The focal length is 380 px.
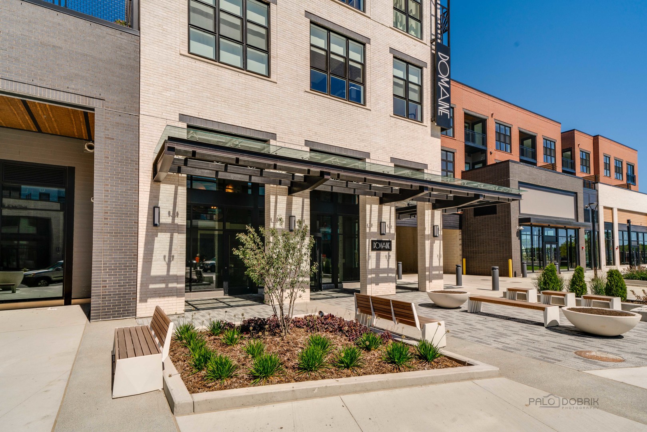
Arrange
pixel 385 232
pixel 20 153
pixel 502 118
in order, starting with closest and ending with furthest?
pixel 20 153 → pixel 385 232 → pixel 502 118

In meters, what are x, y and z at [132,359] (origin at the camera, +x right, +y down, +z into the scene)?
(-2.57, 1.93, 5.12)

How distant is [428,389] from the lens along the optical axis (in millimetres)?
5340

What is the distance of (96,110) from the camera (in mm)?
9961

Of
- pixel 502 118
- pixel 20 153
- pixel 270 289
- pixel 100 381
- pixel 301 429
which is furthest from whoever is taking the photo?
pixel 502 118

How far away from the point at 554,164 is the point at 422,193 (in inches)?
1055

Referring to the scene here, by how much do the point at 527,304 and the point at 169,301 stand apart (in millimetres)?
10019

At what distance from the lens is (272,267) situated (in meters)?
7.50

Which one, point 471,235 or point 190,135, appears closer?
point 190,135

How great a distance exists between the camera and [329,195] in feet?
59.4

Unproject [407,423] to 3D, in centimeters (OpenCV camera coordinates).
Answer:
(96, 238, 436)

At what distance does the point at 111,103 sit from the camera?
10.2 m

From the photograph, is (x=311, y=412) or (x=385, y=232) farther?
(x=385, y=232)

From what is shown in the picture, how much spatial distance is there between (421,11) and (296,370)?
18.0 m

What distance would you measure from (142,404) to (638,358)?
836cm

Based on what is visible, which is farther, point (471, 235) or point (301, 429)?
point (471, 235)

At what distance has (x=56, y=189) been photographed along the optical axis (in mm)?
12023

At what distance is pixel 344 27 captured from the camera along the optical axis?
50.6 feet

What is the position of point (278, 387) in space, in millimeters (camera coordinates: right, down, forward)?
(-583, 2234, 4941)

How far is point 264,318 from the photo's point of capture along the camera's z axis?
852 cm

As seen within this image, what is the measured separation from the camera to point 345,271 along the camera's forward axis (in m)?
19.3

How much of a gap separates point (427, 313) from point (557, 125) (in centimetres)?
3800

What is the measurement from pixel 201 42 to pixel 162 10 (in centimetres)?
132
